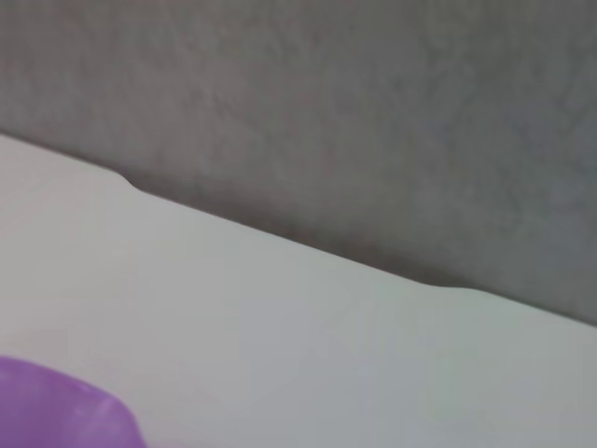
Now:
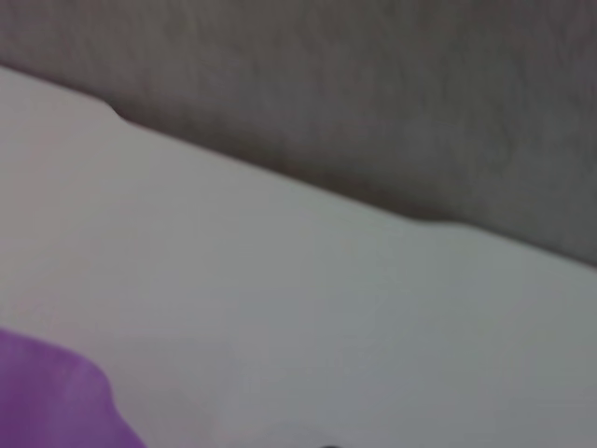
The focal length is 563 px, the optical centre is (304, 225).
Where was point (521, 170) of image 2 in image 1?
[529, 231]
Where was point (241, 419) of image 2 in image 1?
out of view
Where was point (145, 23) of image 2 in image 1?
[163, 98]
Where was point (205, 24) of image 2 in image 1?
[221, 97]
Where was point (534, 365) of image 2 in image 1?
[560, 424]
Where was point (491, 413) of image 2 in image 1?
out of view
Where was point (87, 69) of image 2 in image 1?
[102, 142]
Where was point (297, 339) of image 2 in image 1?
[315, 394]
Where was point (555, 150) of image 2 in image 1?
[561, 211]
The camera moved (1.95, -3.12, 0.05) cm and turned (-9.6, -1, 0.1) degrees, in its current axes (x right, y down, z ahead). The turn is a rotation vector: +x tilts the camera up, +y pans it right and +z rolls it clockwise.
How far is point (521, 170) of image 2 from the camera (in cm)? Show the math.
In image 1: (529, 231)
Lens distortion: small
Corrected for the turn = (529, 231) rotated by (9.6, 1, -0.1) degrees = (543, 135)
Parallax in y = 135 - 170 = -35 px
Pixels from centre = 135 - 225 = -90 px
Depth = (focal length * move down - pixels from centre * move ahead) / parallax = (563 * (-3.12) - (-90) * 0.05) / (-35) = (-1756.56 - (-4.5)) / (-35) = -1752.06 / (-35) = 50.1 cm
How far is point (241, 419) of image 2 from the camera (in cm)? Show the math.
In image 1: out of view, so can't triangulate
Depth ~ 33.7 cm
